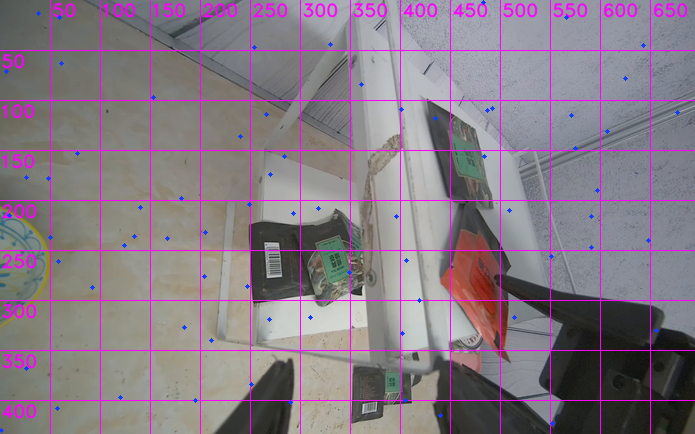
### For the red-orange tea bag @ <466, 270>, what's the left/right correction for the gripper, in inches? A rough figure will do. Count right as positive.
3

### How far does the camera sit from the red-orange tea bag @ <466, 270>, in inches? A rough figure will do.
6

